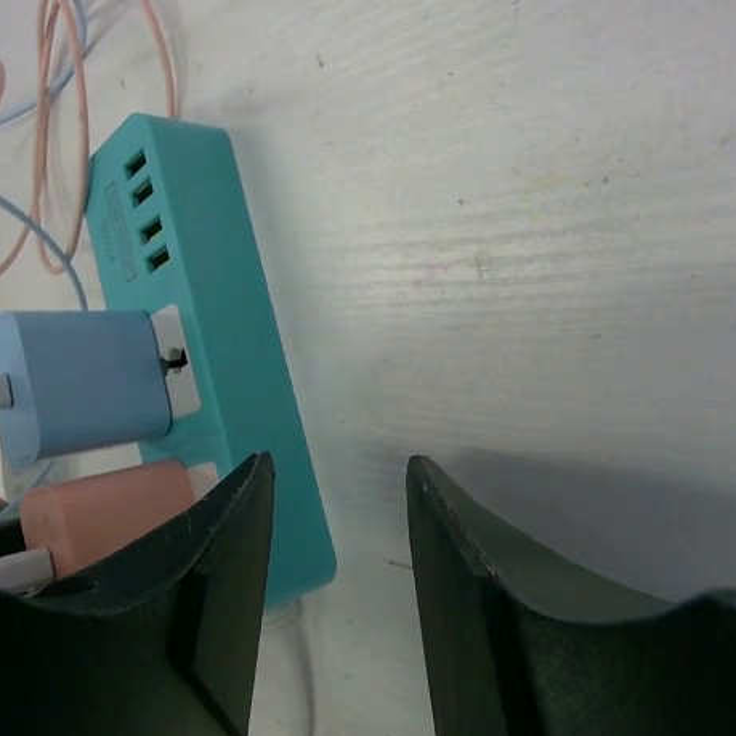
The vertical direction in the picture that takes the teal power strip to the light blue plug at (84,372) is down.
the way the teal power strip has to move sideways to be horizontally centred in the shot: right.
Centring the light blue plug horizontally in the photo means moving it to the right.
